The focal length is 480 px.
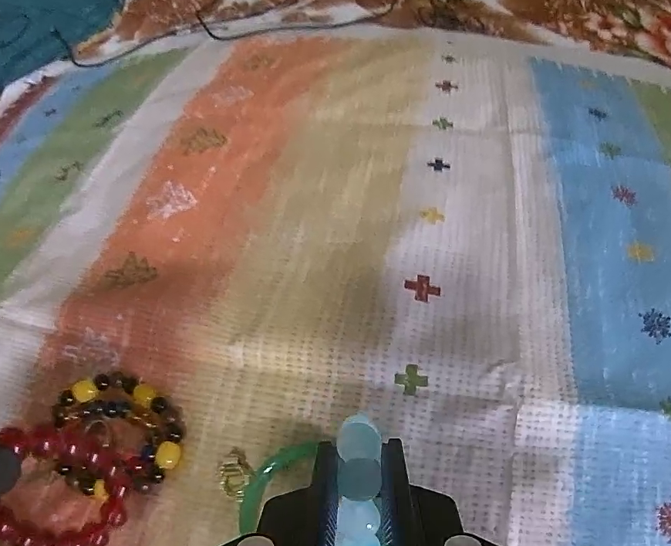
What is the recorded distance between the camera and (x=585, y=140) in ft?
1.14

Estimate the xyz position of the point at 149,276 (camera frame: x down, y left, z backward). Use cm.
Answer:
(0.0, 12.2, -29.6)

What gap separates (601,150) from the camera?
33.8 cm

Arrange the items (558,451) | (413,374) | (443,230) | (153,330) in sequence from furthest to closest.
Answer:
(443,230) → (153,330) → (413,374) → (558,451)

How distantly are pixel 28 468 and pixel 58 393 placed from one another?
0.05 meters

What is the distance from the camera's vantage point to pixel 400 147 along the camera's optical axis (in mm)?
350

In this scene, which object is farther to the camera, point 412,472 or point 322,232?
point 322,232

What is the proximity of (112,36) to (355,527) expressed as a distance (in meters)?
0.78

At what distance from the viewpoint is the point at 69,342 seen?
0.884 ft

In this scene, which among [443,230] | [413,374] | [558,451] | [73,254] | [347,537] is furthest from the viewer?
[73,254]

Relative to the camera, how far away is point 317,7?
1.833 ft

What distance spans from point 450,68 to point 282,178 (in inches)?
8.54

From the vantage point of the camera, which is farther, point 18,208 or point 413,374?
point 18,208

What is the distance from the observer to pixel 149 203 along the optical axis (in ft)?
1.13

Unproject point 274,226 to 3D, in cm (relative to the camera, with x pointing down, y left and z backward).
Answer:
(-3.1, 4.0, -31.1)

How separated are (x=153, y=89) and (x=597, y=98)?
0.45 m

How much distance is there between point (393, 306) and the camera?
10.14 inches

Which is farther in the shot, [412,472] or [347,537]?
[412,472]

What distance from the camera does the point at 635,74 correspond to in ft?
1.41

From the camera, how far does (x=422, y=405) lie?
0.720 feet

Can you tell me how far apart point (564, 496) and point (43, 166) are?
20.26 inches

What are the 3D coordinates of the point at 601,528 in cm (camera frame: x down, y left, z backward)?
(11.3, -12.2, -16.9)

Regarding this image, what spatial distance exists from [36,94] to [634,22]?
829mm
